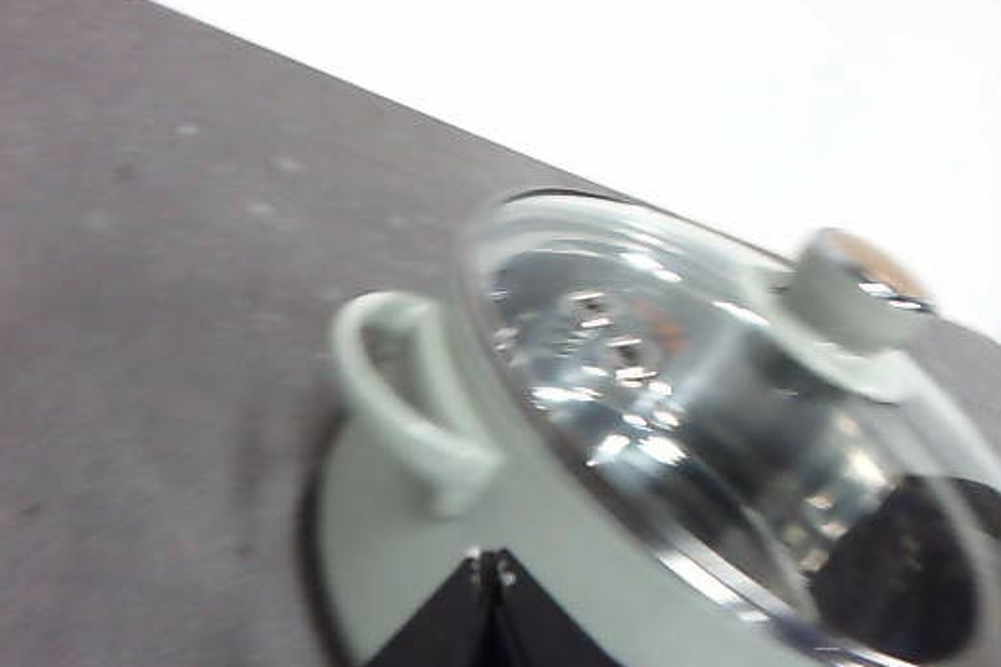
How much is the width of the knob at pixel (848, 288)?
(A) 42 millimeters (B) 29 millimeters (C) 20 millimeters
A
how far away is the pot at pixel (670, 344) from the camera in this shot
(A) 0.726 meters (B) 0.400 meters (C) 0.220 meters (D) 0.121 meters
B
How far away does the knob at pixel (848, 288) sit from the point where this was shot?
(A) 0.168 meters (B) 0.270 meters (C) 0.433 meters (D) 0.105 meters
B
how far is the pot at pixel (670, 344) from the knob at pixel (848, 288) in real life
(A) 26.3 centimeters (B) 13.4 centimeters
B
